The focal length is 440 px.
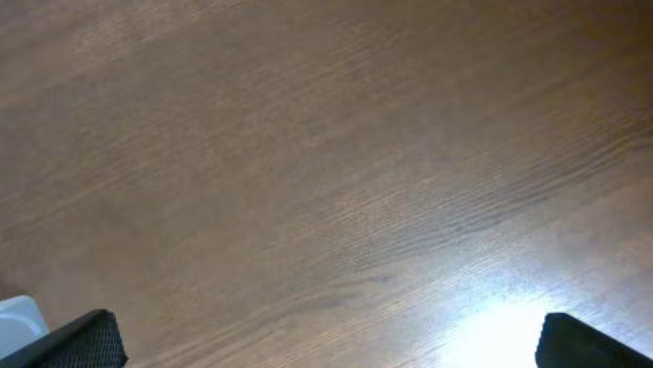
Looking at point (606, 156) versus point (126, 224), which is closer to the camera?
point (126, 224)

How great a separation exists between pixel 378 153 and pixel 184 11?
20.8 centimetres

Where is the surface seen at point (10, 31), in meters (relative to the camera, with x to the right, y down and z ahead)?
(-0.268, -0.129, 0.361)

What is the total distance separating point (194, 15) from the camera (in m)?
0.371

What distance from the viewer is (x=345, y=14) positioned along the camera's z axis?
38.1 cm

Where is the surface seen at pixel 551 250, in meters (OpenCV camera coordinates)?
(0.204, 0.060, 0.395)

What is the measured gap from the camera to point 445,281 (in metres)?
0.388

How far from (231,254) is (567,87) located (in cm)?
33.7

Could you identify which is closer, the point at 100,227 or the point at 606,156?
the point at 100,227

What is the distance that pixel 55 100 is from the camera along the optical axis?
364mm

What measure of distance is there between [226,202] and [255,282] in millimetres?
74

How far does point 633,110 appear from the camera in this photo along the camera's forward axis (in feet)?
1.309

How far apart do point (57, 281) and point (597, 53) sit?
518mm

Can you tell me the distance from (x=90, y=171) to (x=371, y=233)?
0.805 feet

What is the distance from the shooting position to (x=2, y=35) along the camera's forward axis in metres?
0.361

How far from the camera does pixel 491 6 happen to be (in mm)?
389

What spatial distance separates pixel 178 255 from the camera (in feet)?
1.220

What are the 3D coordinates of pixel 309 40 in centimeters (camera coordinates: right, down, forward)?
(-1.5, -12.5, 37.9)

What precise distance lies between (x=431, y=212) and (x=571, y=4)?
0.762 ft

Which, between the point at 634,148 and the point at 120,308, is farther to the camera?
the point at 634,148

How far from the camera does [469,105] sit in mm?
388
